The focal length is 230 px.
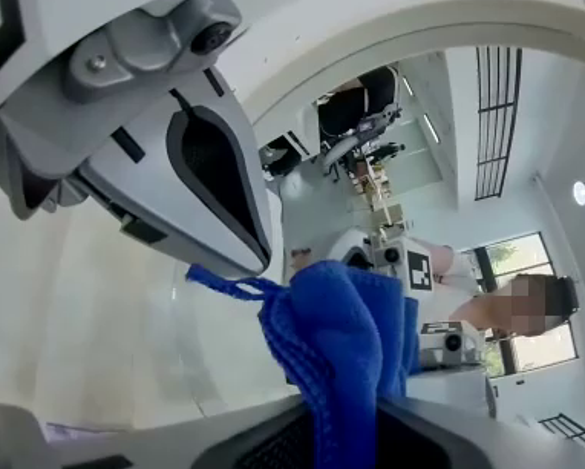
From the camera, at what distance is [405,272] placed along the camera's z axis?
0.794 ft

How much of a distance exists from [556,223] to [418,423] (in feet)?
24.62

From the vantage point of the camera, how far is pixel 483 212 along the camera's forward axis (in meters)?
4.84

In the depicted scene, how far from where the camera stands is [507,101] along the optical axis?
268.5 centimetres

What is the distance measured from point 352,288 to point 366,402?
4.6 centimetres

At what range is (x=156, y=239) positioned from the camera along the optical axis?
0.10 metres

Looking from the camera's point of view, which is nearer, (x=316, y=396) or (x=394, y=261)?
(x=316, y=396)

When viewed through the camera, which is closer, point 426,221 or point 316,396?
point 316,396

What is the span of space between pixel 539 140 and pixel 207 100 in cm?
611.1

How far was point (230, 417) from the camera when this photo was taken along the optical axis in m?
0.07

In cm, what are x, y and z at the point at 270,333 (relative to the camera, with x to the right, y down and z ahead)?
(-1.1, 4.3, 9.9)

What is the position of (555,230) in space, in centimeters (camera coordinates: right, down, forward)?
(661.2, -43.2, 361.9)

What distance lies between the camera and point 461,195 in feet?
16.14

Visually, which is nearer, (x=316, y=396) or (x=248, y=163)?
(x=316, y=396)

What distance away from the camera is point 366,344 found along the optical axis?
0.261ft

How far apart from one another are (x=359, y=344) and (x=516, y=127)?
5465mm

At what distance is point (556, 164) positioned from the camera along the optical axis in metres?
3.09

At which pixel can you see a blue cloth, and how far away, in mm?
[343, 336], 84 mm
